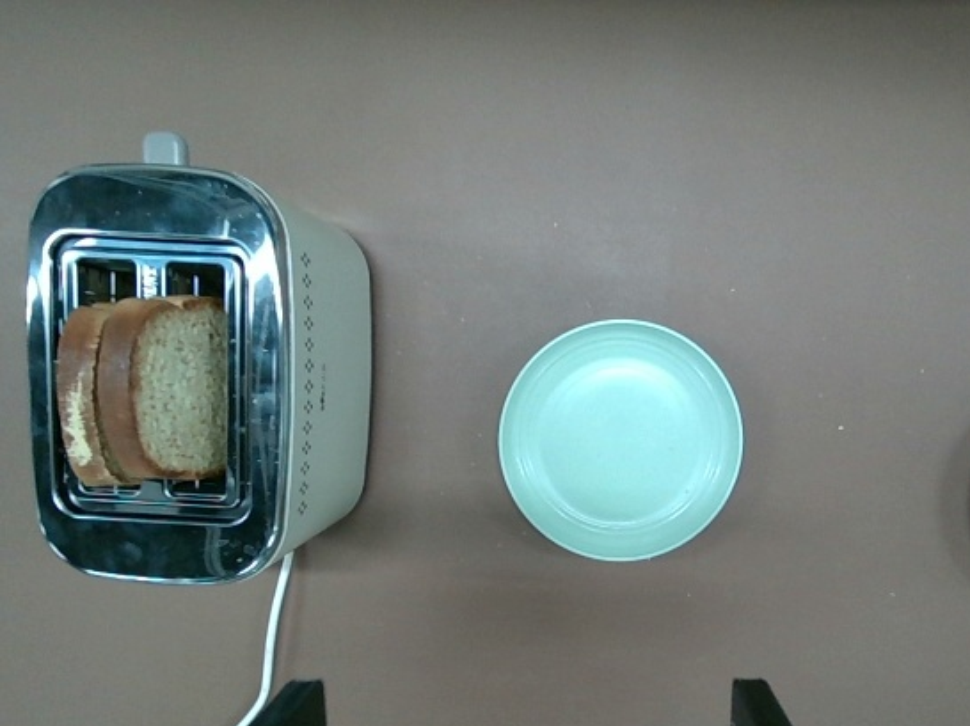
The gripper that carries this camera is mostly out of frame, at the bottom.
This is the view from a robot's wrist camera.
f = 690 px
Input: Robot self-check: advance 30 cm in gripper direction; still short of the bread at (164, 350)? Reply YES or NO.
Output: NO
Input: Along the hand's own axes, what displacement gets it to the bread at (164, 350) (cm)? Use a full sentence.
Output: It's 21.6 cm to the left, 8.9 cm up and 22.1 cm forward in the gripper's frame.
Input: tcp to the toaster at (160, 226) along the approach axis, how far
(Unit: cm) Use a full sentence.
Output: The remaining forward travel before the fingers are even with the toaster at (160, 226) is 24.1 cm.
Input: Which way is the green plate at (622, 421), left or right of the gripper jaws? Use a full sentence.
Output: To reach the green plate at (622, 421), the hand has to go right.
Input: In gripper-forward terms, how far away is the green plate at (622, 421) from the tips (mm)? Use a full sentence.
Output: Along the tool axis, the green plate at (622, 421) sits beyond the tool tip by 419 mm.
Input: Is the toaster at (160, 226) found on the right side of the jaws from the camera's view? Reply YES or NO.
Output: NO
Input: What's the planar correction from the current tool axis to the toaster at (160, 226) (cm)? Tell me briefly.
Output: You'd move 22.7 cm to the left and 16.1 cm up.
